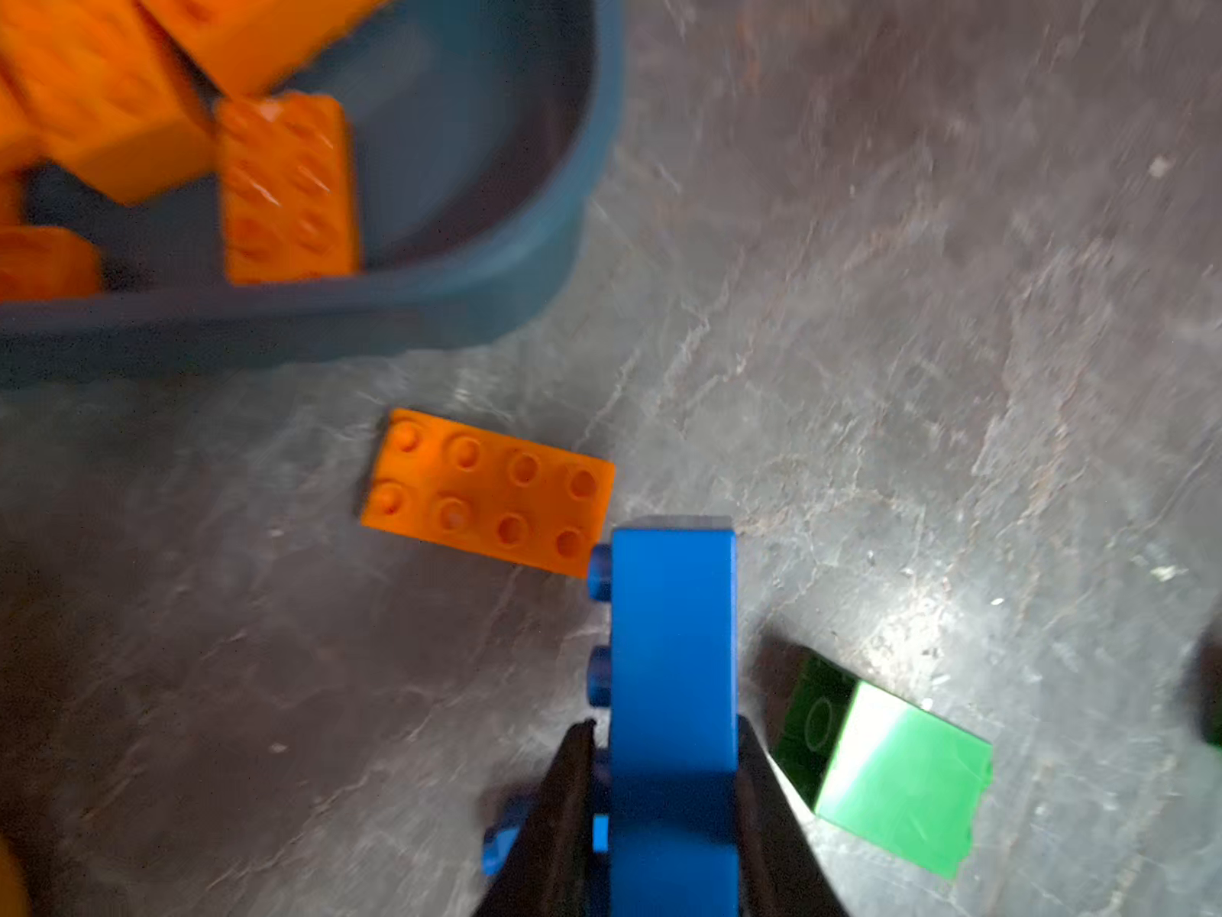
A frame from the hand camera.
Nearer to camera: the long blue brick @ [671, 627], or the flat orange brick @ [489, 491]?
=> The long blue brick is in front.
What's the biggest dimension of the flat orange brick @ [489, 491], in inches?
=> Looks like 2.5 inches.
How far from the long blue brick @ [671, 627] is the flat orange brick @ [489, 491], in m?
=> 0.082 metres
